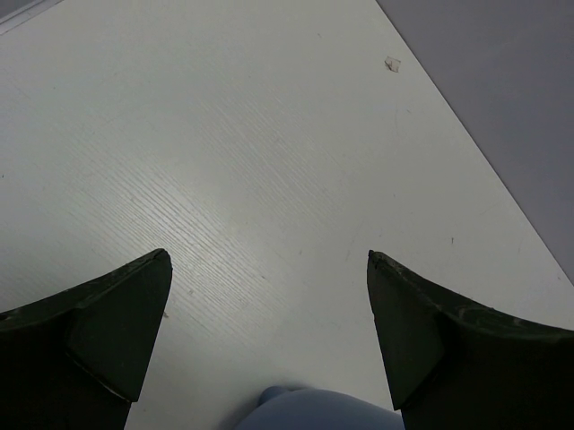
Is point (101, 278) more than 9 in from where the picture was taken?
no
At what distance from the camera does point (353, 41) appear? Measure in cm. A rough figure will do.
It's roughly 46 cm from the lens.
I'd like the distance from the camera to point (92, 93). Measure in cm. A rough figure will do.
Roughly 30 cm.
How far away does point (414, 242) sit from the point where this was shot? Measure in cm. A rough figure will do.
It's roughly 47 cm from the lens.
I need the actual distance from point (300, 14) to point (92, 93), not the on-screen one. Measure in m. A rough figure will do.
Approximately 0.26 m.
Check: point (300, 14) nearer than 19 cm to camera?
no
